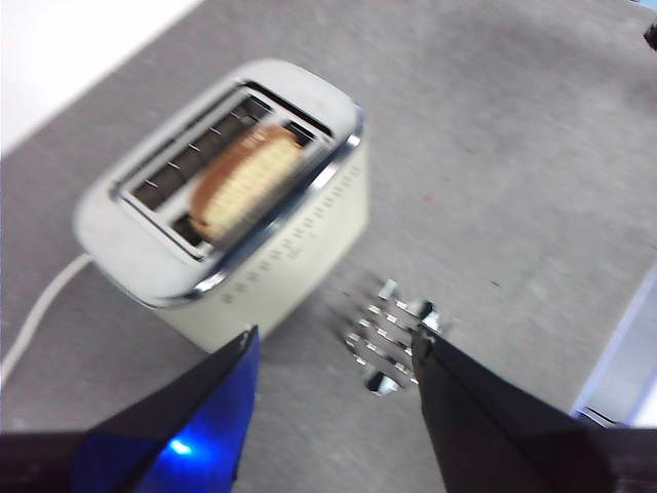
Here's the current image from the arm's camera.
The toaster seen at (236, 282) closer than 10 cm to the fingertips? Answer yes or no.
No.
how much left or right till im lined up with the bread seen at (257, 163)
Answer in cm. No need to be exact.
Left: 6 cm.
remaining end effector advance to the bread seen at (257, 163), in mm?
262 mm.
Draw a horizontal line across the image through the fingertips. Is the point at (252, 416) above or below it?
Below.
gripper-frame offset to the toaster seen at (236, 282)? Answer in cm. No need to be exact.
Left: 8 cm / down: 9 cm / forward: 24 cm.
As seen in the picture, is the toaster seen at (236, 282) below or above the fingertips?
Above.
